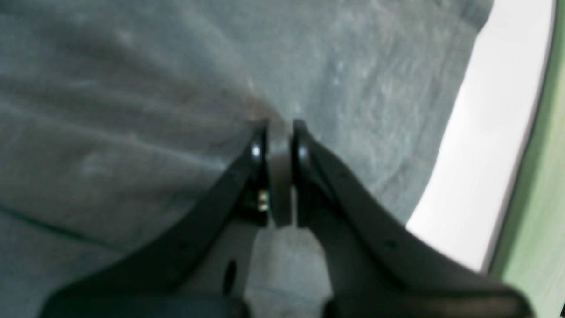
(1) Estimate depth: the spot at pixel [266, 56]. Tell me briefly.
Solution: 11.6 cm.
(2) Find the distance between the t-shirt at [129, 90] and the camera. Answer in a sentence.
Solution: It's roughly 10.0 cm from the lens.
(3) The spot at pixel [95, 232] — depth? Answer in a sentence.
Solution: It's 10.1 cm away.
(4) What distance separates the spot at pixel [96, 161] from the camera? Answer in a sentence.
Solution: The spot at pixel [96, 161] sits about 9.8 cm away.
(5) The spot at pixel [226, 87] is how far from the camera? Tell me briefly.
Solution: 11.1 cm, roughly.
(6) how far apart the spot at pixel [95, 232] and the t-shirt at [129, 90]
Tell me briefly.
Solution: approx 5.6 cm
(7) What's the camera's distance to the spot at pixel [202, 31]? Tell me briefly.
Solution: 10.5 cm or so.
